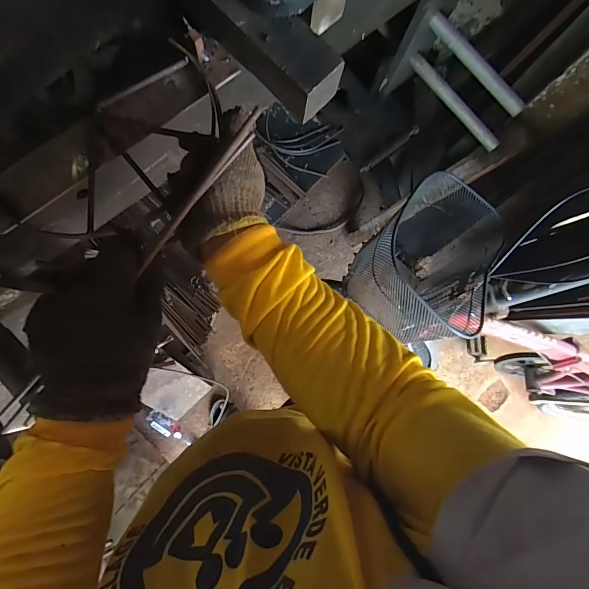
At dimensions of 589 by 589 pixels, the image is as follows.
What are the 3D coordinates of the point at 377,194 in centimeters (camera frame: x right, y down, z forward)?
(30.7, -36.9, 133.8)

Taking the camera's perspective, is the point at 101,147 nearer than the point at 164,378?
Yes

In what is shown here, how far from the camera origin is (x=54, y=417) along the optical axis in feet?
0.83

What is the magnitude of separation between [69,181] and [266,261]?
0.21 m

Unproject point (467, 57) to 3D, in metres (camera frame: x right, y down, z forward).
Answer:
(0.304, -0.416, 0.637)

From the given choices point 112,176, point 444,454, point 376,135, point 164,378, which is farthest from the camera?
point 164,378

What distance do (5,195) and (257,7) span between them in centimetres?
28.4

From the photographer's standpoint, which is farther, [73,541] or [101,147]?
[101,147]

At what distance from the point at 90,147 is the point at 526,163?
2.958 feet

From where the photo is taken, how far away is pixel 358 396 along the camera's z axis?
0.948 feet

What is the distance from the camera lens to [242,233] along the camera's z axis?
29.8cm

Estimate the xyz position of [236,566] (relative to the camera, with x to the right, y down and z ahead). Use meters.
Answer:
(-0.035, 0.161, 0.214)

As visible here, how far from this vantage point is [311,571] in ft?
0.61

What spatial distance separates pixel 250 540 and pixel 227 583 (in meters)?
0.02

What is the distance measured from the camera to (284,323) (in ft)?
0.99

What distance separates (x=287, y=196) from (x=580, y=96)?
0.63 metres

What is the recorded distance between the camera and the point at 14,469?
0.25 meters

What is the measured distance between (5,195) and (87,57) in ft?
1.10

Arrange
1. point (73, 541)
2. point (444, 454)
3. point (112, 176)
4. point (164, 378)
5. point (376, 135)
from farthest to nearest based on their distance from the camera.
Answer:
point (164, 378) → point (376, 135) → point (112, 176) → point (73, 541) → point (444, 454)

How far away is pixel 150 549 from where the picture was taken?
26.2cm

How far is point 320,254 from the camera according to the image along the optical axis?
52.25 inches

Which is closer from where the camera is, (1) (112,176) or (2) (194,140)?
(2) (194,140)

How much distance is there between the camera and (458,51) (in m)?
0.64
